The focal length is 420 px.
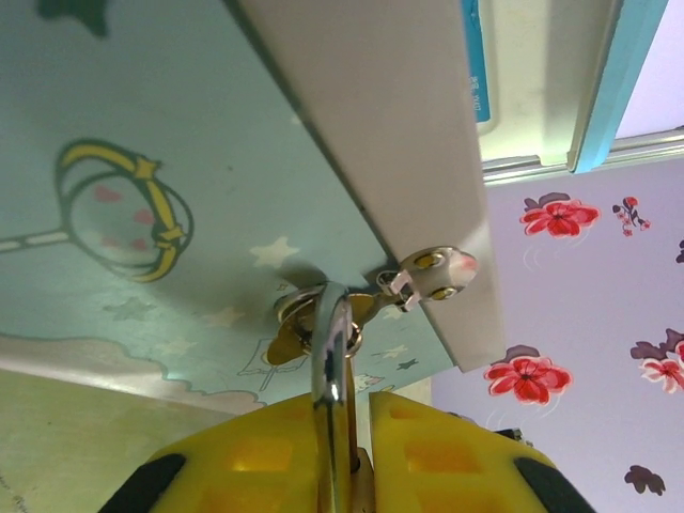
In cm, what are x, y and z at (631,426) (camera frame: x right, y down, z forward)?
(39.3, 23.2, 56.6)

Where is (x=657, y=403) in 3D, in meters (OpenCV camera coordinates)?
(0.430, 0.200, 0.566)

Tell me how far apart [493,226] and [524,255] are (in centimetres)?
7.8

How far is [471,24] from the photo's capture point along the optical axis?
0.180 meters

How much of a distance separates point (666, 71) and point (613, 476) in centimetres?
54.7

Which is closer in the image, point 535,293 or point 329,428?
point 329,428

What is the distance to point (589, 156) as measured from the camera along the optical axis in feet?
0.827

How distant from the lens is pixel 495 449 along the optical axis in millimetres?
66

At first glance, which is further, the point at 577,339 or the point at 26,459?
the point at 577,339

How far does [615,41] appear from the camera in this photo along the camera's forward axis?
0.171m

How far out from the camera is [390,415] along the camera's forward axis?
0.256ft

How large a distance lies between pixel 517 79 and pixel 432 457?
199mm

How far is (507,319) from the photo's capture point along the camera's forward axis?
67.8cm

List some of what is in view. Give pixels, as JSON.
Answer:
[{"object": "small white tag", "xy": [438, 273]}, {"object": "key ring", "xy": [305, 310]}]

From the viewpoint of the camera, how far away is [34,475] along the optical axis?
10.4 centimetres

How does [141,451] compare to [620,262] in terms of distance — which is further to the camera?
[620,262]

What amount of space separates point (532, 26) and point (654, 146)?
66.2 centimetres

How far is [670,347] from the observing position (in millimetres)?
585
